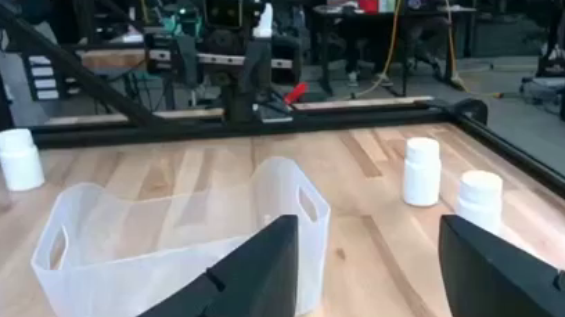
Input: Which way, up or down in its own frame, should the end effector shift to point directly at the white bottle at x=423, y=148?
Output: down
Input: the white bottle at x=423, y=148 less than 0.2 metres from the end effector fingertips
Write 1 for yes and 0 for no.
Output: 0
